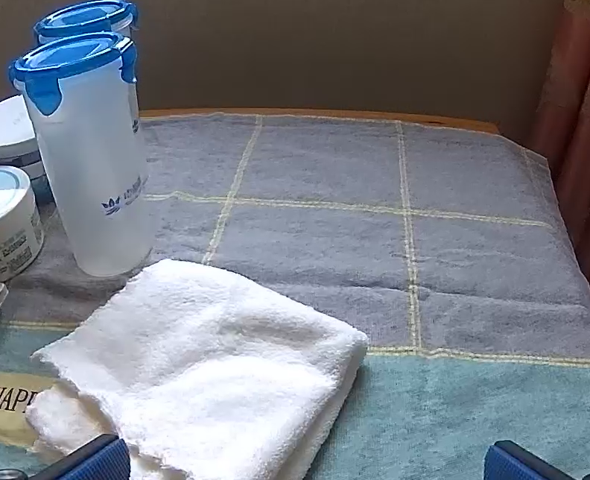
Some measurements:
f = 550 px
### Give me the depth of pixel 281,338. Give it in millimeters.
321 millimeters

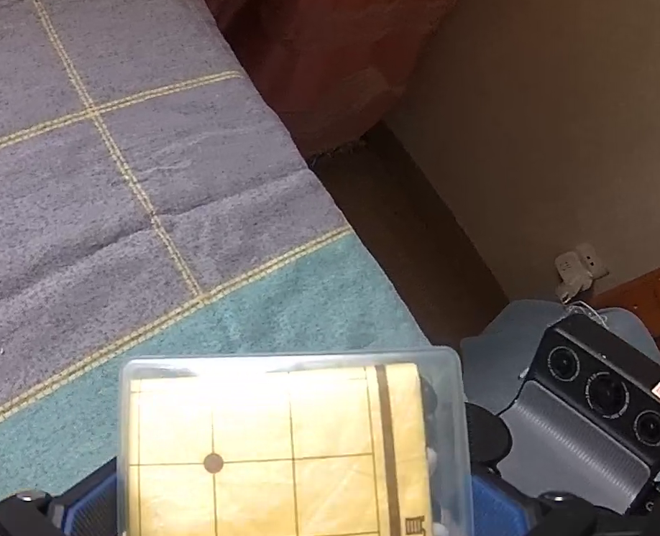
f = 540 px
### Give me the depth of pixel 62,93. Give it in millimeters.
334 millimeters

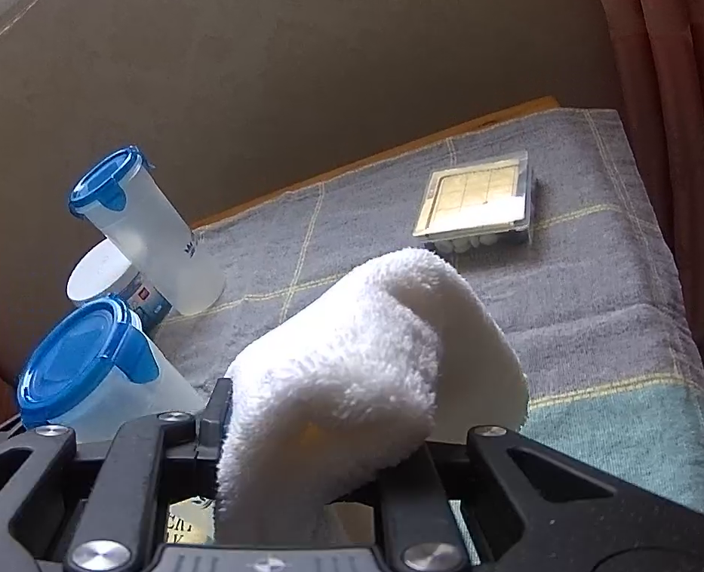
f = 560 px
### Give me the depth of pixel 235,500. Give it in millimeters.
82 millimeters

